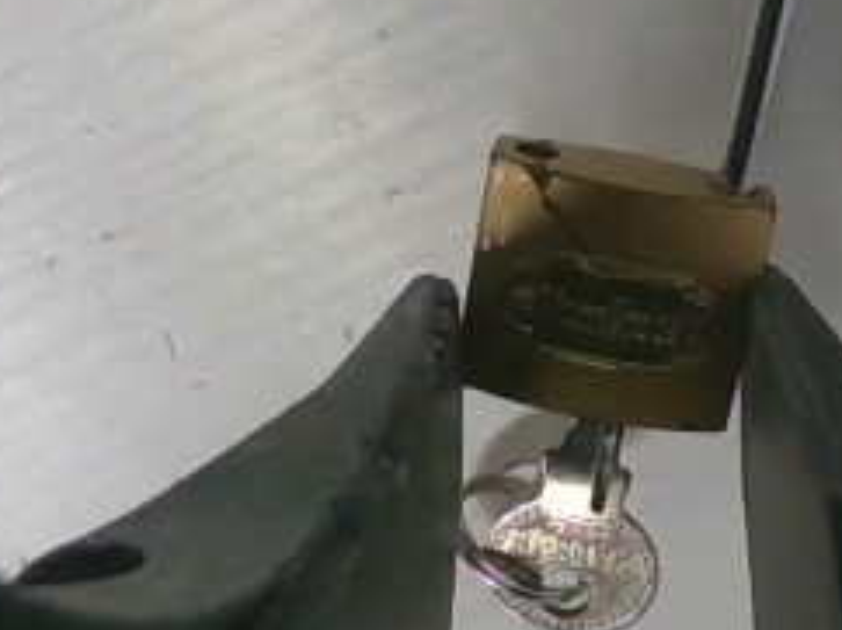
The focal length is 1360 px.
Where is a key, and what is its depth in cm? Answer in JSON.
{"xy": [582, 541], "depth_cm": 16.5}
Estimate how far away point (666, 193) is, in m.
0.139
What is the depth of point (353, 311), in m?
0.183
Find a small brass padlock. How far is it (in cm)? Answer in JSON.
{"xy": [621, 262], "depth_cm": 13.9}
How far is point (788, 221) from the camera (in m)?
0.175
